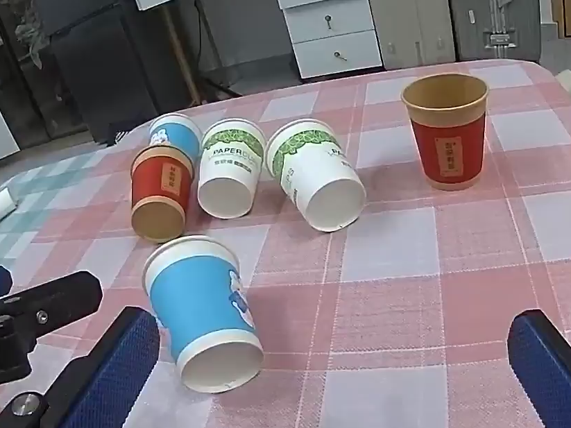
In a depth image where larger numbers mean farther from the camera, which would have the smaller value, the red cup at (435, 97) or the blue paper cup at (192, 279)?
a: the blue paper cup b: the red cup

a

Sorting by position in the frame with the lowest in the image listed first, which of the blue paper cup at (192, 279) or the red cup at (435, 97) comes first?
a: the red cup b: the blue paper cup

b

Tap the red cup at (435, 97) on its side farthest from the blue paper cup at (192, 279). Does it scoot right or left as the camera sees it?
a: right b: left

b

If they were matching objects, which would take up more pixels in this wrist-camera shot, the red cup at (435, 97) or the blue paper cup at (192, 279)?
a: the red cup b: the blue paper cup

b

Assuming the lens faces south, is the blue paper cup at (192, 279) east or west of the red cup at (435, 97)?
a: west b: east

b

